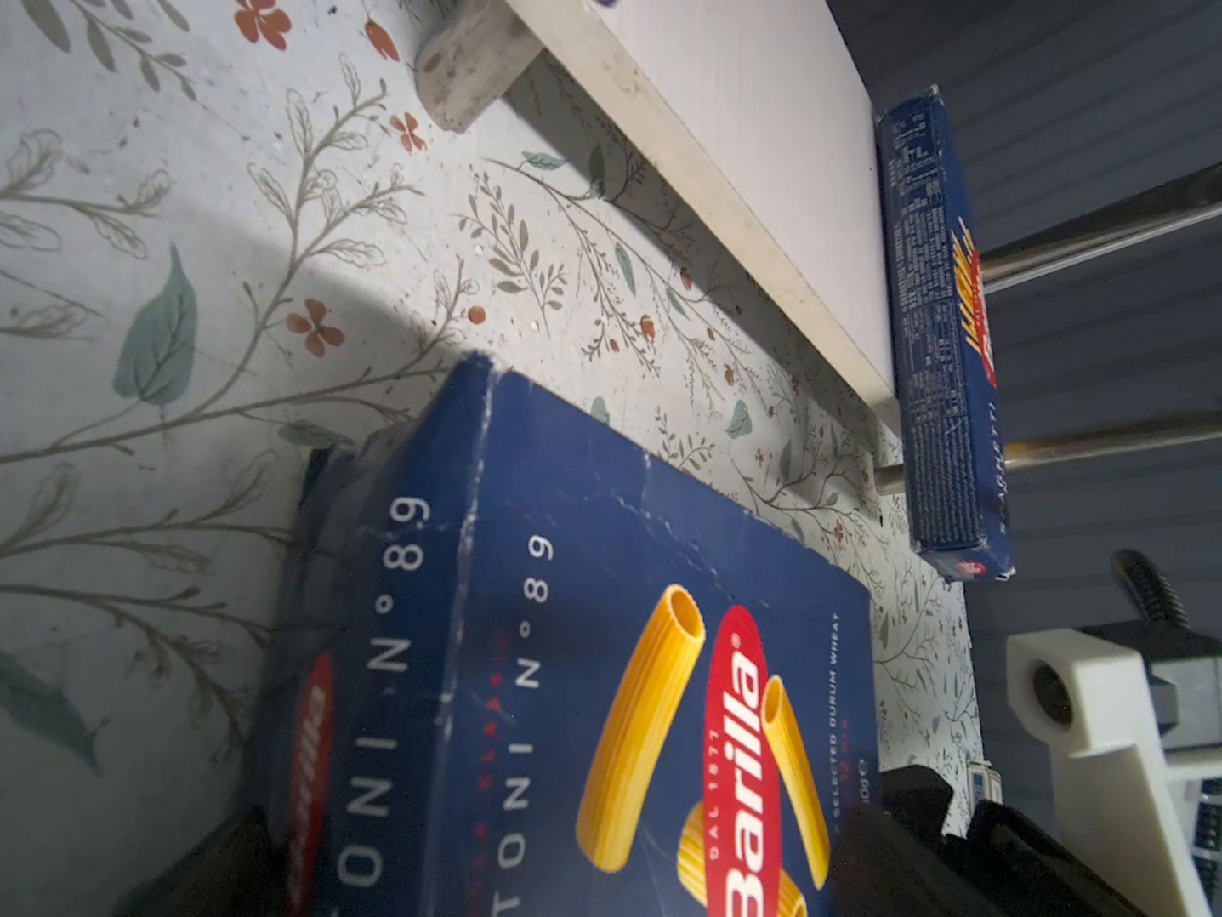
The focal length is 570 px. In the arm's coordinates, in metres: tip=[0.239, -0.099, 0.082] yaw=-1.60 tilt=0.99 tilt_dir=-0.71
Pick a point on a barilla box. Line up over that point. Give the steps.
Barilla box: pixel (935, 278)
Where the gripper would land: (547, 841)
Offset right in the picture ~ 0.275 m
Offset up in the picture ~ 0.220 m
Picture right, in the arm's axes = (cos(yaw), sin(yaw)) = (cos(-1.60), sin(-1.60)) = (-0.029, -1.000)
Picture up, in the arm's axes = (-sin(yaw), cos(yaw)) = (1.000, -0.029)
Move = offset right * picture right + offset up * picture up = 0.275 * (-0.029, -1.000) + 0.220 * (1.000, -0.029) = (0.212, -0.281) m
New position = tip + move = (0.239, -0.099) + (0.212, -0.281) = (0.451, -0.380) m
Length of the move = sqrt(0.212**2 + (-0.281)**2) = 0.352 m
Lined up already (within 0.02 m)? 0.352 >= 0.02, so no
